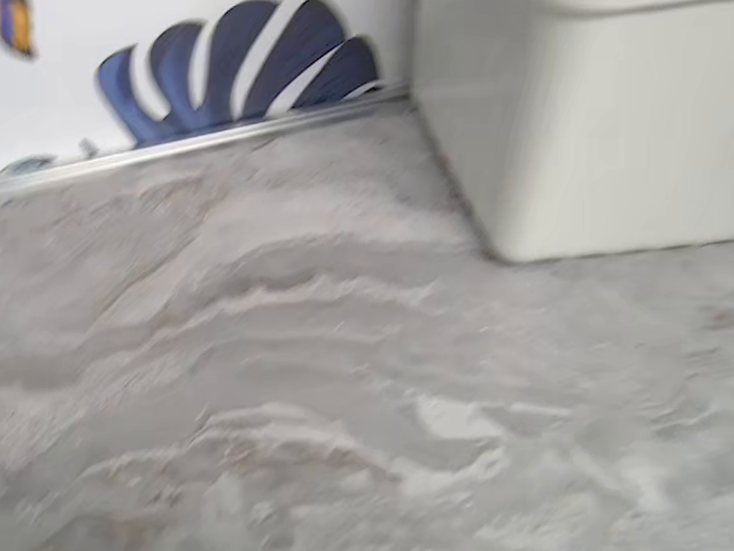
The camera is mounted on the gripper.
Which is the more distant of the point at column 271, row 358 and the point at column 403, row 168? Tell me briefly.
Answer: The point at column 403, row 168 is farther.
What's the range from the camera to the point at column 31, row 37? Tell me briefly.
Answer: I'd say 14.4 inches.
What's the distance to the point at column 436, row 109 from the camera position? Tell me briefly.
Answer: Its depth is about 15.8 inches.
Quick check: how far is the point at column 31, row 37 from the point at column 609, row 226? Tell me briefly.
Answer: roughly 12.9 inches
Distance of the point at column 609, row 226 from the lens? Tell me briefly.
Answer: About 13.2 inches.
